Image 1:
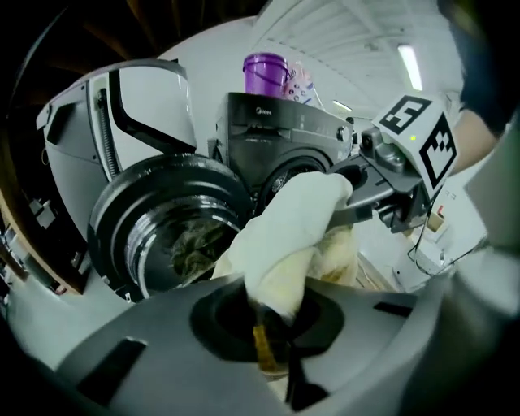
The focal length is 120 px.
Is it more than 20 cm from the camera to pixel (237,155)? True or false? true
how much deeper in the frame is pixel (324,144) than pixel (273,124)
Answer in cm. 8.6 cm
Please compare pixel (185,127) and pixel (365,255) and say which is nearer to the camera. pixel (185,127)
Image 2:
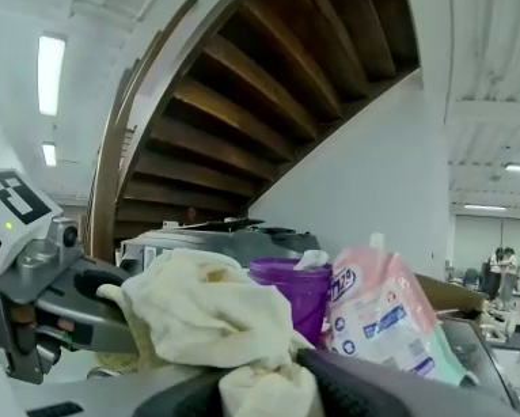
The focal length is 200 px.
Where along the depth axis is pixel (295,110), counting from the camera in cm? 145.4 cm
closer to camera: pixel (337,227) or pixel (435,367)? pixel (435,367)
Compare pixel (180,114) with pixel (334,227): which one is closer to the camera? pixel (180,114)
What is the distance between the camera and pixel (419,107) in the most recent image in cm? 130.8 cm
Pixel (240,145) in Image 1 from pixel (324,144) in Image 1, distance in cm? 32.8 cm
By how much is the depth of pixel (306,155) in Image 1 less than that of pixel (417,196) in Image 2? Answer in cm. 85.0 cm
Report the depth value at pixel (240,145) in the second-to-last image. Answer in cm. 33.8 cm
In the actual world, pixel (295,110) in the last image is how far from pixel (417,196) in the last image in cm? 108.7 cm
